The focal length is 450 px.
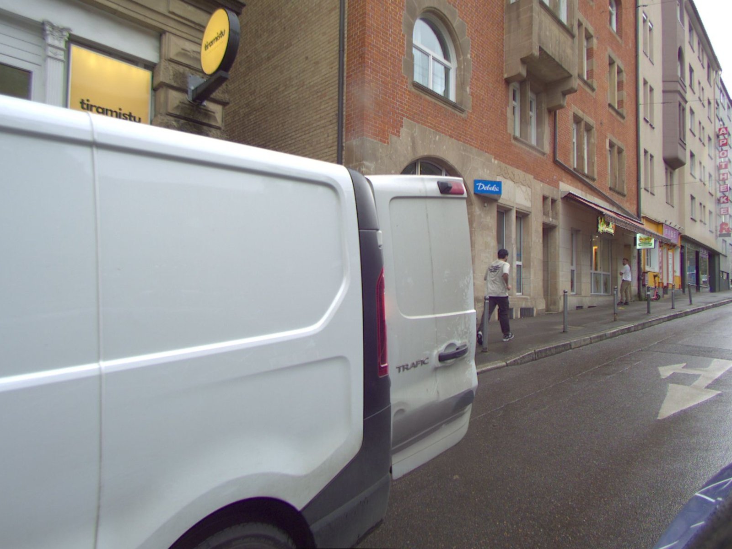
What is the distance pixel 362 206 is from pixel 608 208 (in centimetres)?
1742

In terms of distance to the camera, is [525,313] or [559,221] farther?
[559,221]

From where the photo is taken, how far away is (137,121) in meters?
1.35

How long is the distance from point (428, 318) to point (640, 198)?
17552 mm

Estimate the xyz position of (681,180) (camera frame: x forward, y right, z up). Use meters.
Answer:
(28.10, 18.89, 5.40)

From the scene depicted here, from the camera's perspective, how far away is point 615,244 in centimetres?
1980

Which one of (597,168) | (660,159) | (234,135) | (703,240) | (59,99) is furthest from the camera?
(703,240)

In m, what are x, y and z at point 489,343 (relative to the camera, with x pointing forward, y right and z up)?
(7.86, 2.09, -1.14)

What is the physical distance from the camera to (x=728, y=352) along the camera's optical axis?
8688mm

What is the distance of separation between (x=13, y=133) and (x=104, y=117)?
230 mm

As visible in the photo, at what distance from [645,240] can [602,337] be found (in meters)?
13.6

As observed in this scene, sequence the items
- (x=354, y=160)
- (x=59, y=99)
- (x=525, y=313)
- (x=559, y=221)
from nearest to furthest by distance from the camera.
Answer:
(x=59, y=99), (x=354, y=160), (x=525, y=313), (x=559, y=221)

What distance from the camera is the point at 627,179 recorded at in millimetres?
20512

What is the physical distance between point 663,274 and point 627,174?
22.4 ft

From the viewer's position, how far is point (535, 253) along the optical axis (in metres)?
13.8

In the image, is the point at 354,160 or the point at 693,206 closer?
the point at 354,160

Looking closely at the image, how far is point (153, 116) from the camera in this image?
121 cm

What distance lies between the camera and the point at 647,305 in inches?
696

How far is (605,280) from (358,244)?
19832 millimetres

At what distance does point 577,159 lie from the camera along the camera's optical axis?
17.1 meters

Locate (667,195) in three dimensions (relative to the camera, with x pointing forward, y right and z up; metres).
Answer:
(25.58, 16.45, 4.15)

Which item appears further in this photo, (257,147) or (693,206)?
(693,206)

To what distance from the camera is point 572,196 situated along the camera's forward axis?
1566cm
